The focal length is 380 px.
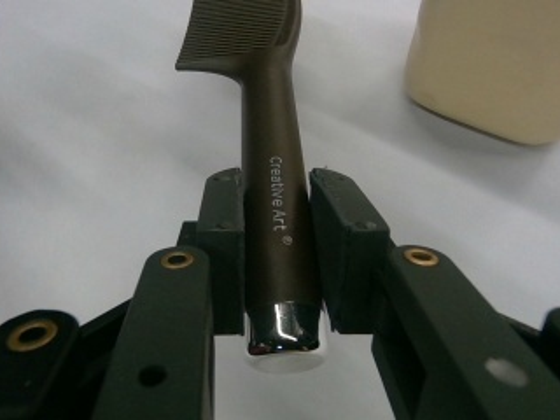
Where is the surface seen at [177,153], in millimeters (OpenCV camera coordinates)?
(-57, -31, 206)

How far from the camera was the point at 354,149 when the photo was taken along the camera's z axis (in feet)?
0.660

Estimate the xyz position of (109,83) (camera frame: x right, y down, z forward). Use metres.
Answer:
(-0.111, -0.083, 0.239)

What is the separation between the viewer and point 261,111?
0.359 feet

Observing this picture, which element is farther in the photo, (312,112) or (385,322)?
(312,112)

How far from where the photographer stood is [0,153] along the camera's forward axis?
0.698 ft

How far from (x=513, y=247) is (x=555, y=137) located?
0.193 ft

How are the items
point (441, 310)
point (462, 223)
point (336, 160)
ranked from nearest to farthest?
1. point (441, 310)
2. point (462, 223)
3. point (336, 160)

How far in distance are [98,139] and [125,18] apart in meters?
0.118

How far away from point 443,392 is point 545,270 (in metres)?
0.143

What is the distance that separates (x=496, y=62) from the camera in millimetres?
162

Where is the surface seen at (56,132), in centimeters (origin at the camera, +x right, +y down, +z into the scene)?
(-13.5, -4.7, 21.9)

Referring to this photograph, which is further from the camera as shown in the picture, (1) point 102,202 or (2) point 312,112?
(2) point 312,112

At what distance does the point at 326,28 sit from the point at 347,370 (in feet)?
0.690

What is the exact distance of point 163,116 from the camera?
0.725ft

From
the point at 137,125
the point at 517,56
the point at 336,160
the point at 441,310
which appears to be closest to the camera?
the point at 441,310

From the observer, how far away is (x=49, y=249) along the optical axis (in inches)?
7.04

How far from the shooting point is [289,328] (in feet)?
0.245

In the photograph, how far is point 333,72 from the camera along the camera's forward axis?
23.2 cm

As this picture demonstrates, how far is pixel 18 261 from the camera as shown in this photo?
17.6 centimetres

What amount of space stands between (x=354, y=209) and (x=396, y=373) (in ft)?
0.103

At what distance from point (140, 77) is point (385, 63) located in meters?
0.153

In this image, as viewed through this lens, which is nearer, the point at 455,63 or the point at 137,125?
the point at 455,63
